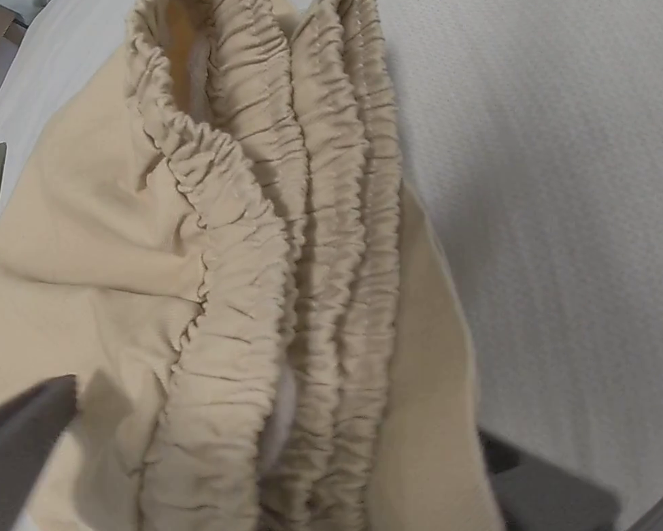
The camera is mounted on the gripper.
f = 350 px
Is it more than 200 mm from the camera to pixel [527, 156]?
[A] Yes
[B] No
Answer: B
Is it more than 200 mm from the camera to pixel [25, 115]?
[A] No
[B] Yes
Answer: B
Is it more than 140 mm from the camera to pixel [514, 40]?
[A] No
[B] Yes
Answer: A
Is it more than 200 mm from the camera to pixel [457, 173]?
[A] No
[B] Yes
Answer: A
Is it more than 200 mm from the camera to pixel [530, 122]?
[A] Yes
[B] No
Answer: B
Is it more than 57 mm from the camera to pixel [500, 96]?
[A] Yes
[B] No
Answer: A
